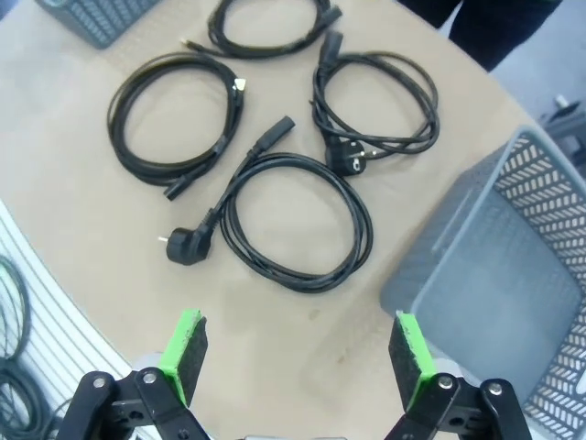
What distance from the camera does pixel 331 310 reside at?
35.0 cm

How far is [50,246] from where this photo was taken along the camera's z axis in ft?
1.137

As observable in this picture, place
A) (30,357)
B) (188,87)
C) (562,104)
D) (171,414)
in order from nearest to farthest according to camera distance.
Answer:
(171,414) < (188,87) < (30,357) < (562,104)

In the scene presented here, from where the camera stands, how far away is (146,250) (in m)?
0.350

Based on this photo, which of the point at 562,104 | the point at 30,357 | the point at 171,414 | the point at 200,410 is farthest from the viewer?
the point at 562,104

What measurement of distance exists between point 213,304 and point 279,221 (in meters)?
0.116

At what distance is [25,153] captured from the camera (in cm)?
35.7

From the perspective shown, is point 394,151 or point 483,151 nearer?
point 394,151

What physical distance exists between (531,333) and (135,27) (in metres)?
0.694

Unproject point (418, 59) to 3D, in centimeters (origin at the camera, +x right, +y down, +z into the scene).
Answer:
(16.7, -22.4, 38.3)

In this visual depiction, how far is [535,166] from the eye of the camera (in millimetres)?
279

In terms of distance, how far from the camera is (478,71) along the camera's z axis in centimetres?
38.4

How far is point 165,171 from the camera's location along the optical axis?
346 mm

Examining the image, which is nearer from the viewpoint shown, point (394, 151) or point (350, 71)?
point (394, 151)

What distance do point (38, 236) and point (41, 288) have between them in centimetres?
6.8

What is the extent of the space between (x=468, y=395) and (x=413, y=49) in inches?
17.00

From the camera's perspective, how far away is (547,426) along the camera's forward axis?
270 mm

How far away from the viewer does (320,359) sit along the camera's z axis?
344 mm

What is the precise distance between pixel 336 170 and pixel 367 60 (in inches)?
6.22

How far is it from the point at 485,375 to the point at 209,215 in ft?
1.253

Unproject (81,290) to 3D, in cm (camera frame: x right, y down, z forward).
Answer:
(-25.9, 7.6, 34.3)

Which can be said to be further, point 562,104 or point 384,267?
point 562,104

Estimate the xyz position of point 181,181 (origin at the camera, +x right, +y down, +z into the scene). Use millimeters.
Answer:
(-120, -50, 340)
